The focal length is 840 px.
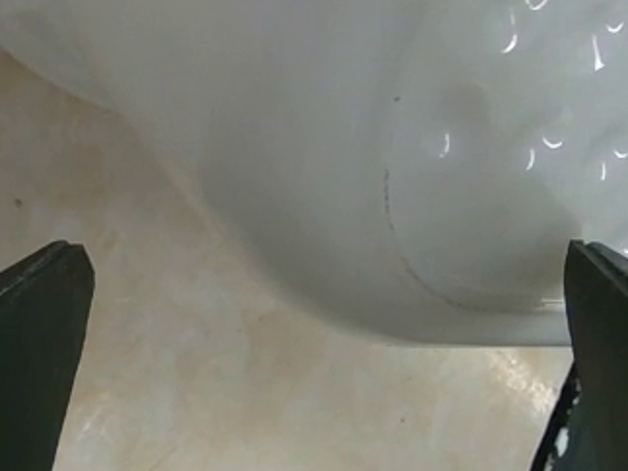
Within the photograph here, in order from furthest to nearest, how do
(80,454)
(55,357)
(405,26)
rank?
1. (80,454)
2. (55,357)
3. (405,26)

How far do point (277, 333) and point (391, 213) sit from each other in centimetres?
17.2

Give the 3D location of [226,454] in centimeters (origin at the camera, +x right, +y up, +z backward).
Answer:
(-2.9, -7.1, -28.3)

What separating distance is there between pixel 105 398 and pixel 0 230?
60mm

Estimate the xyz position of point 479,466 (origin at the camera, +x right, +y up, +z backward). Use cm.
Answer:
(6.8, -9.3, -35.2)

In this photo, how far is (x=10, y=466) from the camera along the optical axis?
11.6cm

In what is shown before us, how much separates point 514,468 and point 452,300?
0.810 ft

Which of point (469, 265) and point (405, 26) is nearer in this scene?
point (405, 26)

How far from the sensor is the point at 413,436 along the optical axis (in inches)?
13.01

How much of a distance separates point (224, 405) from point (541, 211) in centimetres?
16.4

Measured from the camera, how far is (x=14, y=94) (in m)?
0.237

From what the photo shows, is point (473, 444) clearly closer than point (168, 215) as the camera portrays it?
No

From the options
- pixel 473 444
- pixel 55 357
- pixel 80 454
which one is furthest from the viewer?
pixel 473 444

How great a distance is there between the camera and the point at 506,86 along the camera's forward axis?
0.127 metres

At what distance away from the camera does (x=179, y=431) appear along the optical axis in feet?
0.894

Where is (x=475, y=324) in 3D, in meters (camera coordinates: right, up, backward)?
(0.028, -0.015, -0.149)

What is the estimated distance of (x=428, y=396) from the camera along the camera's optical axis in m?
0.335

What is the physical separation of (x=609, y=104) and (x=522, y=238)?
27 mm

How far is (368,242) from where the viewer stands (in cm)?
12.7

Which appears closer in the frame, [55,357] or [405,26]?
[405,26]

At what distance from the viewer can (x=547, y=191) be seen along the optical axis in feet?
0.473

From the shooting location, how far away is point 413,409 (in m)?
0.330
